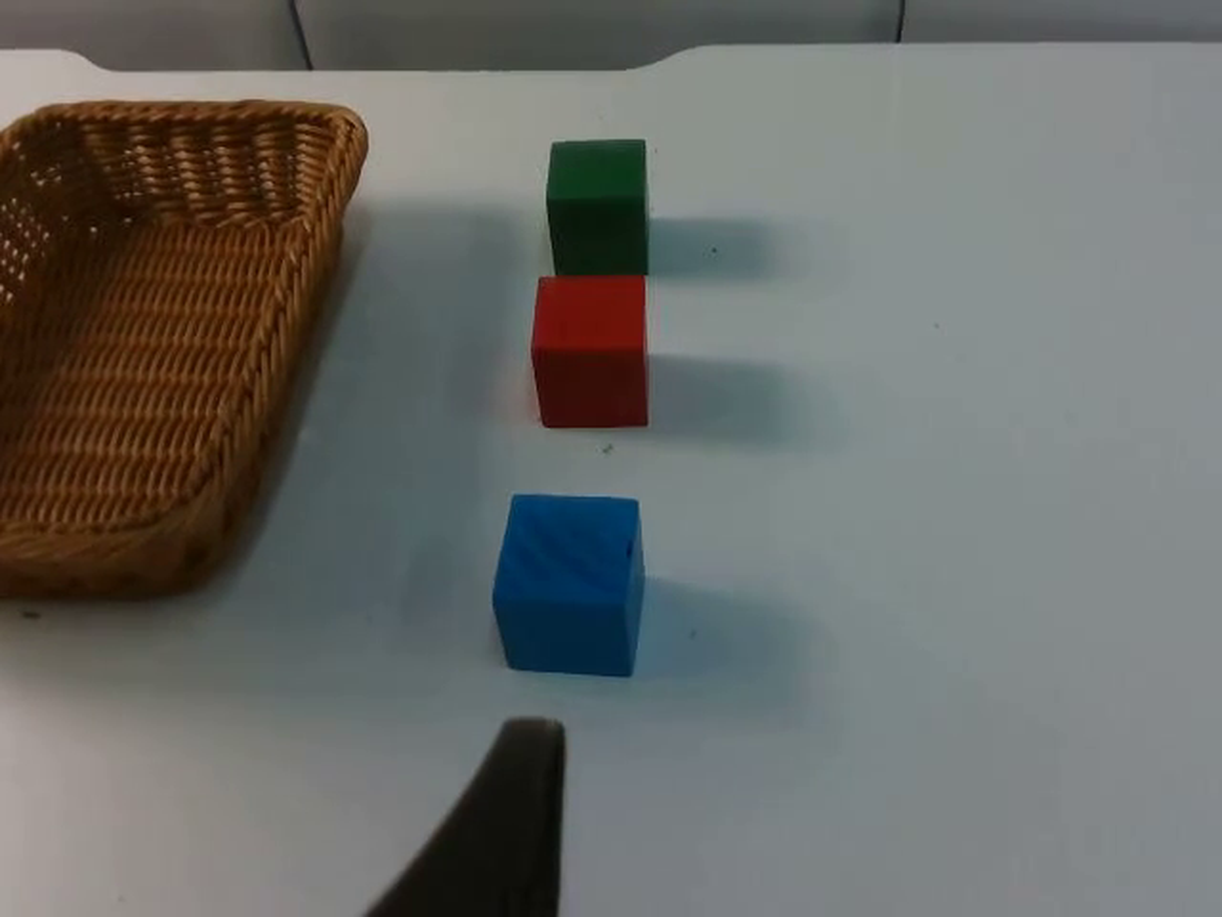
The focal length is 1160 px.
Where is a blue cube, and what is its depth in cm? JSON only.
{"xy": [568, 583], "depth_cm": 41.4}
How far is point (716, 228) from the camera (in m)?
0.632
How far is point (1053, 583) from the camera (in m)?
0.463
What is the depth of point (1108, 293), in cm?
57.6
